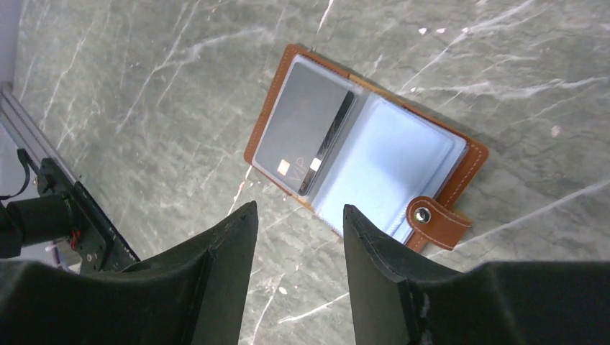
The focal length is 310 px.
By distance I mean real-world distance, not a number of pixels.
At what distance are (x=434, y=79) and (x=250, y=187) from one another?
172 mm

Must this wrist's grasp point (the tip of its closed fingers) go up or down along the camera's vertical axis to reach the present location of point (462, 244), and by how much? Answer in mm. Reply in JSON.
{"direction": "down", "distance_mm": 27}

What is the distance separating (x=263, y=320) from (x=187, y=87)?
0.236 meters

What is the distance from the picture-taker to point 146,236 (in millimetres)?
373

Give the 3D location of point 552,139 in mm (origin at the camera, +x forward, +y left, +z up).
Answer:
(165, -129, 17)

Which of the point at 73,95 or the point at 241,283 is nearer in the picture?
the point at 241,283

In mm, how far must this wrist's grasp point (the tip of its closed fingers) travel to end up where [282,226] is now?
121

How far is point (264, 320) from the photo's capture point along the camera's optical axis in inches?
11.35

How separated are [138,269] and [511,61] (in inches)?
7.82

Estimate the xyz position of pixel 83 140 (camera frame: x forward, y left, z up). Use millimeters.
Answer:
(427, 314, 42)

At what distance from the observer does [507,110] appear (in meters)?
0.174

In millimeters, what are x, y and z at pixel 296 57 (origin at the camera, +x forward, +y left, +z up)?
(227, 11, 83)

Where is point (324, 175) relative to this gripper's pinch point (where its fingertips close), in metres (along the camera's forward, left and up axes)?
(0.077, -0.016, 0.015)

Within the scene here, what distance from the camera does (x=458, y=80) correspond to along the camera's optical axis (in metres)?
0.185

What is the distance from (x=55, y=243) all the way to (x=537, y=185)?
0.625m

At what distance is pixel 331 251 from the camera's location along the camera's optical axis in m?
0.243

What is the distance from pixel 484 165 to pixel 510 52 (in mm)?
64

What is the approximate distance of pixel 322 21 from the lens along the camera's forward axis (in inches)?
8.86

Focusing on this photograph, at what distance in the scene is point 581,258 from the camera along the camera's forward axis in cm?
16.5

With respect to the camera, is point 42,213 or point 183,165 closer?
point 183,165

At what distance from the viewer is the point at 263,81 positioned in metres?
0.258

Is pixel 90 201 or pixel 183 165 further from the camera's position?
pixel 90 201

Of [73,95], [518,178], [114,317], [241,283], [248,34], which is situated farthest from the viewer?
[73,95]

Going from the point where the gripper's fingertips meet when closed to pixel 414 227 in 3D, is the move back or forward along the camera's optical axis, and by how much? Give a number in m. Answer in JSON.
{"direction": "forward", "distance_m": 0.034}

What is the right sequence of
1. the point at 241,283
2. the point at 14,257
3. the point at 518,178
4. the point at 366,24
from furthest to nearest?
1. the point at 14,257
2. the point at 366,24
3. the point at 518,178
4. the point at 241,283

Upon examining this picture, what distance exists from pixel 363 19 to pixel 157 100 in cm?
23.6

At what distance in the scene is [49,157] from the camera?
0.485 metres
